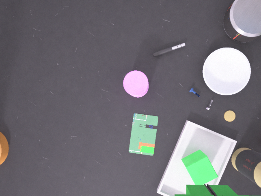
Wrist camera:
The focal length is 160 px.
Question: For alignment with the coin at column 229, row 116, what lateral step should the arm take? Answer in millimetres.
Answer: Right: 125 mm

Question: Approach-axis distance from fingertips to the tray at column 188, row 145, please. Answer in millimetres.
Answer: 225 mm

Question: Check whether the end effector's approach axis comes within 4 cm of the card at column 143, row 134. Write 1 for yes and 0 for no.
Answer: 0

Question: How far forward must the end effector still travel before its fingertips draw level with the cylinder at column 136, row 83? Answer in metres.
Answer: 0.171 m

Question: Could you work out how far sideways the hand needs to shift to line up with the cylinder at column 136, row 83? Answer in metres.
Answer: Left: 0.069 m

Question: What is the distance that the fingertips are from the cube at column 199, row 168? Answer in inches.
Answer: 7.6 in

